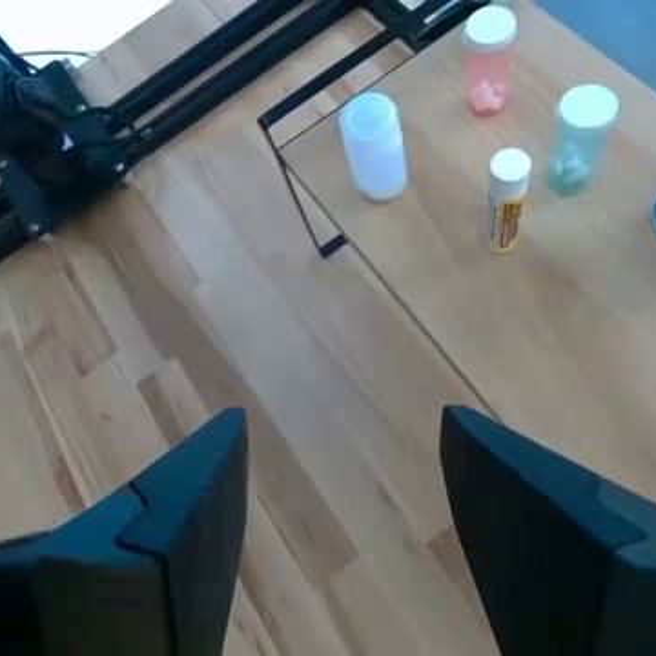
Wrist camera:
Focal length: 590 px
The overall length of the small bottle @ (x=587, y=108) works out to 2.6 inches.
The depth of the white cap @ (x=491, y=28) is 12.5 inches.
Measured point to point, the small bottle @ (x=587, y=108) and the white cap @ (x=491, y=28) are 2.9 inches apart.
